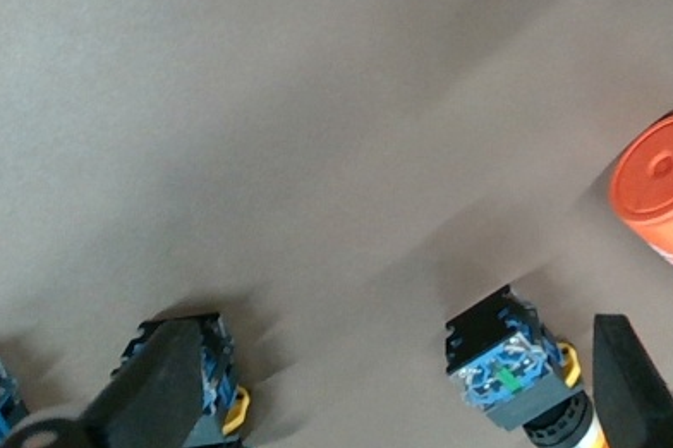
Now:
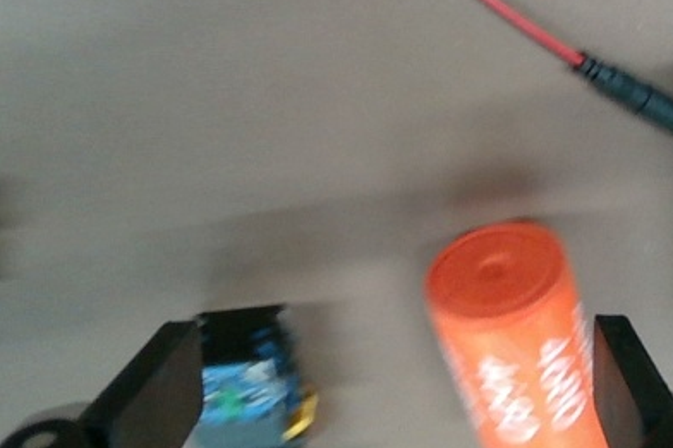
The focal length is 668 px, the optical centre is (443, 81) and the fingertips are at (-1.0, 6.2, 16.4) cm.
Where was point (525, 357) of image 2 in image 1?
out of view
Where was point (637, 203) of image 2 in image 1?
out of view
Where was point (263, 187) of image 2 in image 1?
[443, 197]
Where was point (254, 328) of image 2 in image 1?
[496, 310]
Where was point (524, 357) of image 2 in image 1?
out of view
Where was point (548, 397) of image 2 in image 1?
out of view
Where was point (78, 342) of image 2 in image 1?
[368, 389]
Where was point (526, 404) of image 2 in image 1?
out of view
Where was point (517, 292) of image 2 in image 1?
out of view
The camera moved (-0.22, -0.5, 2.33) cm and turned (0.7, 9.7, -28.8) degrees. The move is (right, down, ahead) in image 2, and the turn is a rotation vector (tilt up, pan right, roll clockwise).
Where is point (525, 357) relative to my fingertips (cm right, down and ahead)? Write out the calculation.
Match in image 1: out of view, so can't triangulate
Depth ≈ 19.7 cm
Right of the camera = (x - centre x) * depth / focal length = (525 - 443) * 19.7 / 668 = 2.4 cm
Down from the camera = (y - centre y) * depth / focal length = (357 - 81) * 19.7 / 668 = 8.1 cm
From the fingertips = (right, down, depth) - fingertips = (2.4, 8.1, 19.7) - (-1.0, 6.2, 16.4) = (3.4, 1.9, 3.3) cm
Would the fingertips close on that exact spot? no
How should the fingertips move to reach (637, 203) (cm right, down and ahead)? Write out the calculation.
Match in image 1: out of view, so can't triangulate
Depth ≈ 22.8 cm
Right of the camera = (x - centre x) * depth / focal length = (637 - 443) * 22.8 / 668 = 6.6 cm
Down from the camera = (y - centre y) * depth / focal length = (203 - 81) * 22.8 / 668 = 4.2 cm
From the fingertips = (right, down, depth) - fingertips = (6.6, 4.2, 22.8) - (-1.0, 6.2, 16.4) = (7.6, -2.0, 6.4) cm
Would the fingertips close on that exact spot? no
